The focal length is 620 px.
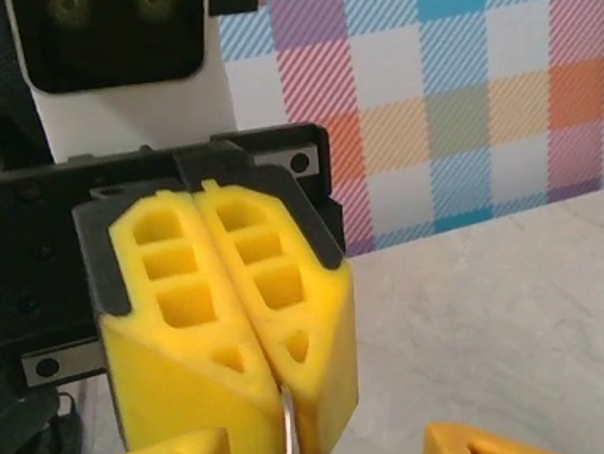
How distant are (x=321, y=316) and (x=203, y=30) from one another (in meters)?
0.077

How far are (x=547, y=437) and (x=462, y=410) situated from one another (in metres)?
0.069

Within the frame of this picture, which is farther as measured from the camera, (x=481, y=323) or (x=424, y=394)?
(x=481, y=323)

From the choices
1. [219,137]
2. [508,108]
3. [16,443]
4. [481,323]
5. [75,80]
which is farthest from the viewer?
[508,108]

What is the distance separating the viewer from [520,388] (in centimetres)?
52.1

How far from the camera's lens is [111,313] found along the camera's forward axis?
4.45 inches

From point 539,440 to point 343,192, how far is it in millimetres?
408

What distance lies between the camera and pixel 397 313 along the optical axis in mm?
644

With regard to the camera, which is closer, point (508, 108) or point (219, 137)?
point (219, 137)

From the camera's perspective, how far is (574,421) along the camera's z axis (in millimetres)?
480

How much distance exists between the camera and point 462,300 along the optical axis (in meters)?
0.646

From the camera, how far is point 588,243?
0.705 metres

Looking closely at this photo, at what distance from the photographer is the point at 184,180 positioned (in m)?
0.149

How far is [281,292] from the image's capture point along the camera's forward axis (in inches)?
4.97

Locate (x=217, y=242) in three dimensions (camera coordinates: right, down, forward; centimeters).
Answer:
(-1.7, 0.3, 13.1)

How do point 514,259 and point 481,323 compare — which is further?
point 514,259

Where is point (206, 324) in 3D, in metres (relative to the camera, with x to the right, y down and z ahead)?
(-0.017, 0.018, 0.112)

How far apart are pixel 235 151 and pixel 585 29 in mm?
770

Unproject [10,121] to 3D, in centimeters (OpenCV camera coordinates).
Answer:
(-11.5, -4.1, 24.6)

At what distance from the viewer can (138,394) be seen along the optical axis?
0.112 meters

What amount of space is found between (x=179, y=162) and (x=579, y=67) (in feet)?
2.582

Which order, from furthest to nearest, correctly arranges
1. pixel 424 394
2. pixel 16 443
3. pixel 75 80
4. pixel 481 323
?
pixel 481 323 → pixel 424 394 → pixel 16 443 → pixel 75 80

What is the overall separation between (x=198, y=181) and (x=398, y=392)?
1.433ft
